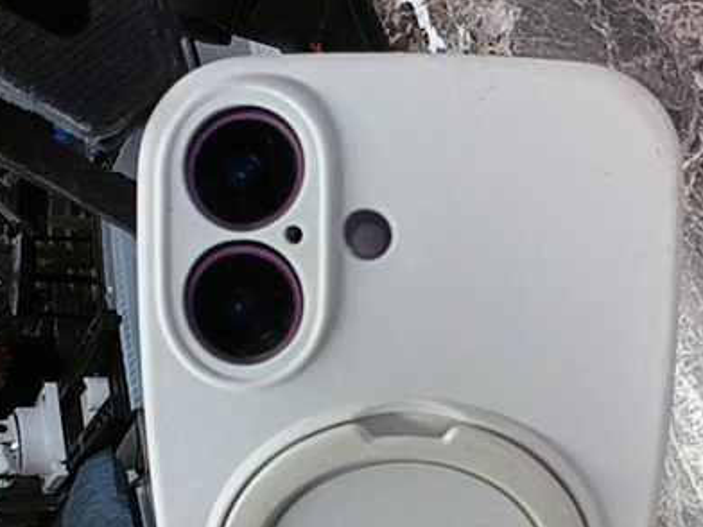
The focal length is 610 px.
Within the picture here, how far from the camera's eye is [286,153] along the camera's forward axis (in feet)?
0.260

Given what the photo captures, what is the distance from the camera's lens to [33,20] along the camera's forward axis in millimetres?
86

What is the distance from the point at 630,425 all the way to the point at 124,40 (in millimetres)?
90

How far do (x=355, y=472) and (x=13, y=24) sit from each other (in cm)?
8.5

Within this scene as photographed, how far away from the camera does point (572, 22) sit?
0.868 ft

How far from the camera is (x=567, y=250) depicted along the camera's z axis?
0.075 metres

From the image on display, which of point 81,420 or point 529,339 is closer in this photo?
point 529,339

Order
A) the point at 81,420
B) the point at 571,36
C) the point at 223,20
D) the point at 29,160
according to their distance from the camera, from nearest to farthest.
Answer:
1. the point at 29,160
2. the point at 571,36
3. the point at 223,20
4. the point at 81,420

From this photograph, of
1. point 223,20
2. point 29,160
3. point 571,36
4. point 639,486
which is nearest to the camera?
point 639,486

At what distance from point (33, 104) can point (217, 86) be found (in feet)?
0.097

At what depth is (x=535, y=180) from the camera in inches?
2.97

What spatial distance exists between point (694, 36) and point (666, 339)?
203 millimetres

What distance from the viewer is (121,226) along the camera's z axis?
13.1cm

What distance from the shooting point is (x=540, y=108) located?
76mm

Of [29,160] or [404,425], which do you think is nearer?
[404,425]

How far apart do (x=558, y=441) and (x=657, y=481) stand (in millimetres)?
17

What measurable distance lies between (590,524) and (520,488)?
0.040ft

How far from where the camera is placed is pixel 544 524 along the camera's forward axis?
7.3 centimetres

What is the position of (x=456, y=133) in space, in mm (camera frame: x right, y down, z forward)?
(13, -17, 76)

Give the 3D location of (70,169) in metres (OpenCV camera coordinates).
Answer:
(-0.064, -0.022, 0.130)

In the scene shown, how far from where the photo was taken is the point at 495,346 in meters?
0.075

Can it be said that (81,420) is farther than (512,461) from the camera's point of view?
Yes

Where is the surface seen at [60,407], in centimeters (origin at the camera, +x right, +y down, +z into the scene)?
(-45.4, 21.5, 86.1)
